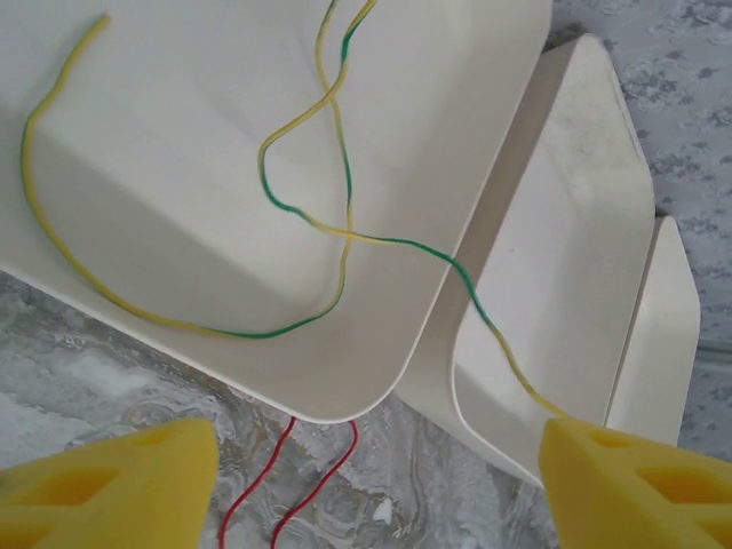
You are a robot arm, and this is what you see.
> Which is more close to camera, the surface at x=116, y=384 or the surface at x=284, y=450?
The surface at x=116, y=384.
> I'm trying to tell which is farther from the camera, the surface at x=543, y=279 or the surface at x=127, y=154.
The surface at x=543, y=279.
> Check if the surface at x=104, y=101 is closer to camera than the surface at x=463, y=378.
Yep.
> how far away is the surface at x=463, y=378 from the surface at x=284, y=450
Approximately 18.0 centimetres.
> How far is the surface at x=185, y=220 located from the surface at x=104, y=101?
Approximately 6.4 centimetres.
